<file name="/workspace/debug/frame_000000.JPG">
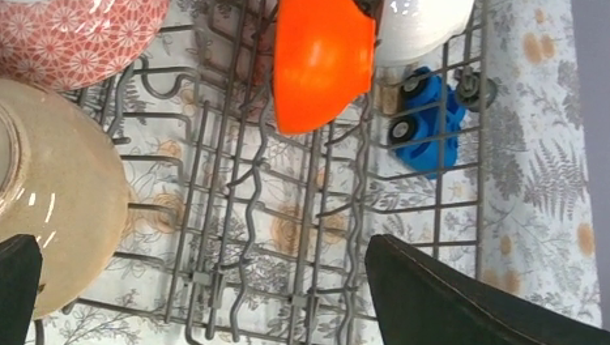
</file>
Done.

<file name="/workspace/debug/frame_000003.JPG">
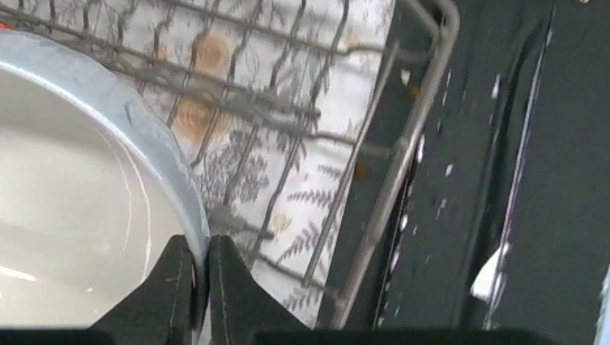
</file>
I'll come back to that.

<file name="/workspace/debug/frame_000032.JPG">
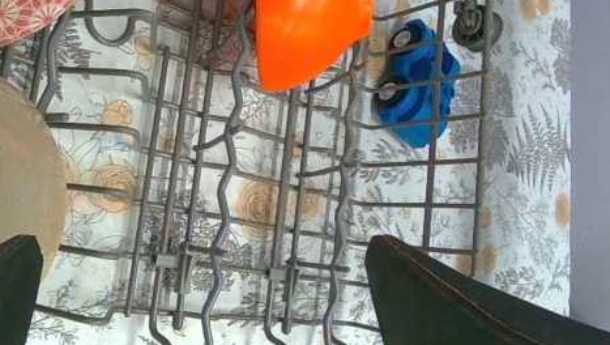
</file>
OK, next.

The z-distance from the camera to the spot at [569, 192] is 71.8cm.
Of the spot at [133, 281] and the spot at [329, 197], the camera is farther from the spot at [329, 197].
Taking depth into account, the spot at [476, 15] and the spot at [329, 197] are 15.7cm apart.
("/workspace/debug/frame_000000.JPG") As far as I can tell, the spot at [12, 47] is 24.4cm from the camera.
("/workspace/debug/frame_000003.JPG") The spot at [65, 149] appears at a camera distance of 16.9cm.
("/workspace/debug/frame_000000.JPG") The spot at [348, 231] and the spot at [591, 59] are 54.9cm apart.
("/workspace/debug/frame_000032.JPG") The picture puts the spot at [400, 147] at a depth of 47.9cm.
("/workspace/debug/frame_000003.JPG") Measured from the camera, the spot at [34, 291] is 17.8cm away.
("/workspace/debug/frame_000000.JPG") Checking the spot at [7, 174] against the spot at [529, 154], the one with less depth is the spot at [7, 174].
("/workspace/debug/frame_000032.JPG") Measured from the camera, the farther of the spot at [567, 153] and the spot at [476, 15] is the spot at [567, 153].
